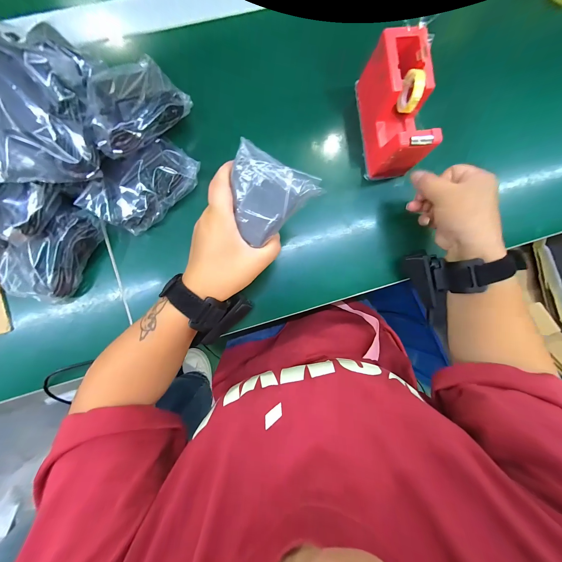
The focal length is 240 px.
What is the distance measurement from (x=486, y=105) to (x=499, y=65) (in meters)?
0.103

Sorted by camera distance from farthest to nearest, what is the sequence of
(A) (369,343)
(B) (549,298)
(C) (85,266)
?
(B) (549,298)
(A) (369,343)
(C) (85,266)

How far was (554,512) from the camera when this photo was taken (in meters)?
0.127

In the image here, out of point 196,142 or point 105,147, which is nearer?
point 105,147

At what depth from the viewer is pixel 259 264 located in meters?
0.235

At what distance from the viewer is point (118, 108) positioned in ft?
0.828

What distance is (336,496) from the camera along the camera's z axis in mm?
152

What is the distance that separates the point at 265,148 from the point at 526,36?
896mm

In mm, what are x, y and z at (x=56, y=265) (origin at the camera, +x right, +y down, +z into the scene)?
(-251, -17, 270)

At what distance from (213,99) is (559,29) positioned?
0.943 m

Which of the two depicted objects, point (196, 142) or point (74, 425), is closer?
point (74, 425)

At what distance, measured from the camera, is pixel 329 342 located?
0.375 m

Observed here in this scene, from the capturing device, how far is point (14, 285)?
0.921 feet

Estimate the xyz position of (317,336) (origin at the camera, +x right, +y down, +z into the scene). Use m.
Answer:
(0.059, 0.089, 0.389)

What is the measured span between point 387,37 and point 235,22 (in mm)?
241

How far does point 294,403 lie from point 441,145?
120.4cm

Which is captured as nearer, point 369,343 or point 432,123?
point 369,343

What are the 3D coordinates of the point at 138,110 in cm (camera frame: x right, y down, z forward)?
(-15.0, -17.9, 25.4)

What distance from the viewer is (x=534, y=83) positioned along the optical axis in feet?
2.311

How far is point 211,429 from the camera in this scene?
21.7cm

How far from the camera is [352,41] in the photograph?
1.271 ft

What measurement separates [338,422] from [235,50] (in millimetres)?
516

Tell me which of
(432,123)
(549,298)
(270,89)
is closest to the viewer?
(270,89)
